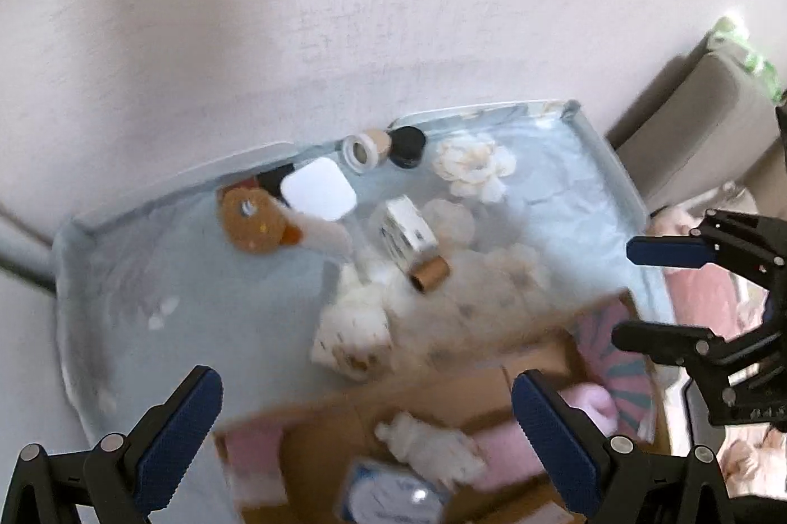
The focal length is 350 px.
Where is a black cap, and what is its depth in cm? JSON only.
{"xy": [407, 145], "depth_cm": 29.0}
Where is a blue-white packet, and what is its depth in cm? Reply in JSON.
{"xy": [396, 500], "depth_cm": 23.2}
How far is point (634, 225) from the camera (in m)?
0.243
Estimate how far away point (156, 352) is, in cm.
29.5
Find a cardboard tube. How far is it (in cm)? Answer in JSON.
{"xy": [429, 274], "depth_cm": 26.6}
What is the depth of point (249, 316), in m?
0.299
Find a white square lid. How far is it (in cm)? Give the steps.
Location: (317, 189)
Opposite edges: (294, 210), (345, 176)
Size in pixels = √((345 − 294)² + (210 − 176)²) = 61 px
Actual size ≈ 5.6 cm
Distance = focal length × actual size / size in pixels = 350 × 5.6 / 61 = 32.1 cm
